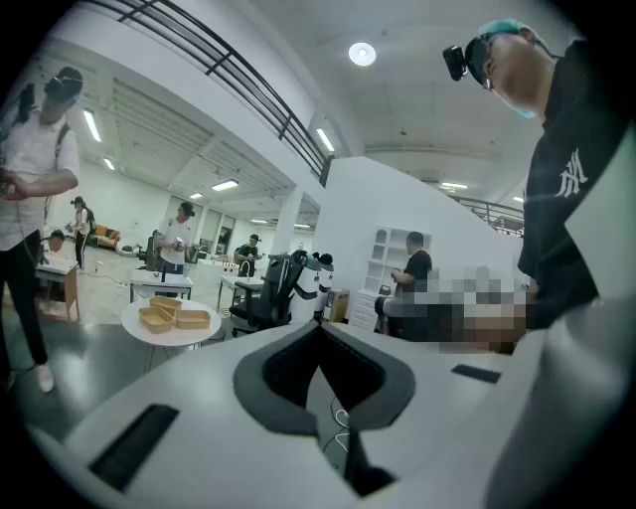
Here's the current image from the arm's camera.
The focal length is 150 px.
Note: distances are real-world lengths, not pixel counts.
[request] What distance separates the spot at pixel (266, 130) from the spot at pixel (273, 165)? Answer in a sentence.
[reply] They're about 1.8 ft apart.
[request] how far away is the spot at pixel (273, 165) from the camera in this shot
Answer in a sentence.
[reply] I'd estimate 6.9 ft.
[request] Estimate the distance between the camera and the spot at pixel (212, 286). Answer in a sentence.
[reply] The camera is 11.9 ft from the spot at pixel (212, 286).
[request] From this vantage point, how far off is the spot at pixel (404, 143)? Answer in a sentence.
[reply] It's 13.8 ft away.
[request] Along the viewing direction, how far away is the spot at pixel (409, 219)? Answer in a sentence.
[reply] I'd say 7.8 ft.
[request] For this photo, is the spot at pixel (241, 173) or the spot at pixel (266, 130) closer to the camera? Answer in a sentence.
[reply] I'd say the spot at pixel (266, 130).
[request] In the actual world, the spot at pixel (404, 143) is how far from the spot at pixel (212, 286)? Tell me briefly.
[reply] Close to 25.3 ft.
